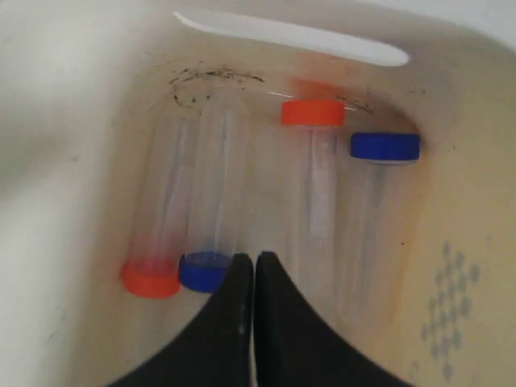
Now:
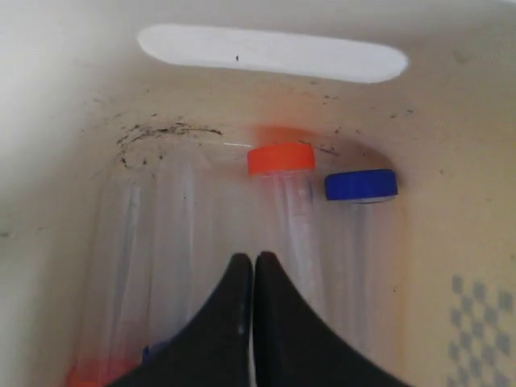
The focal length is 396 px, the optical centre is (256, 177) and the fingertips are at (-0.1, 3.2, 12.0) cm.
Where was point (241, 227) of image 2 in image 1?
[269, 169]
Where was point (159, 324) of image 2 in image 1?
[194, 240]
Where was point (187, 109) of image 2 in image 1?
[230, 59]
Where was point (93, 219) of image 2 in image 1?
[147, 145]
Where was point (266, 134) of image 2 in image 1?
[304, 86]
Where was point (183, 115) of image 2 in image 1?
[227, 63]
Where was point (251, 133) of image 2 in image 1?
[290, 84]
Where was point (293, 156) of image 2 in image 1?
[322, 113]
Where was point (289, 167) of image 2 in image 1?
[317, 122]
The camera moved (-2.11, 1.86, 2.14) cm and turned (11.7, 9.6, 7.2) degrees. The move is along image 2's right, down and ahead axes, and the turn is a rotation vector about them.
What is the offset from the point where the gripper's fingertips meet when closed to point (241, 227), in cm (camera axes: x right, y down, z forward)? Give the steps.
Match in image 1: (269, 169)
Lens distortion: small
Corrected for the turn = (269, 169) rotated by (-11.7, -9.6, -7.2) degrees = (206, 254)
Shift in x = 206 - 241 = -35 px
Pixels from centre = 206 - 256 = -50 px
Depth = (focal length · move right - pixels from centre · move ahead) / shift = (396 · (-2.11) - (-50) · 2.14) / (-35) = (-835.56 - (-107)) / (-35) = -728.56 / (-35) = 20.8 cm
Right of the camera = (x - centre x) · depth / focal length = (241 - 256) · 20.8 / 396 = -0.8 cm
Down from the camera = (y - centre y) · depth / focal length = (227 - 177) · 20.8 / 396 = 2.6 cm
Offset = (right, down, depth) - fingertips = (-0.8, 2.6, 20.8) - (-0.1, 3.2, 12.0) = (-0.7, -0.6, 8.8) cm
If I closed now, would that point be between the fingertips? no
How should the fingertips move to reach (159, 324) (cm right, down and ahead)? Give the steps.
Match in image 1: (194, 240)
Lens distortion: small
Corrected for the turn = (194, 240) rotated by (-11.7, -9.6, -7.2) degrees = (132, 344)
Shift in x = 132 - 159 = -27 px
Pixels from centre = 132 - 256 = -124 px
Depth = (focal length · move right - pixels from centre · move ahead) / shift = (396 · (-2.11) - (-124) · 2.14) / (-27) = (-835.56 - (-265.36)) / (-27) = -570.2 / (-27) = 21.1 cm
Right of the camera = (x - centre x) · depth / focal length = (159 - 256) · 21.1 / 396 = -5.2 cm
Down from the camera = (y - centre y) · depth / focal length = (324 - 177) · 21.1 / 396 = 7.8 cm
Offset = (right, down, depth) - fingertips = (-5.2, 7.8, 21.1) - (-0.1, 3.2, 12.0) = (-5.1, 4.6, 9.1) cm
If I closed now, would that point be between the fingertips? no
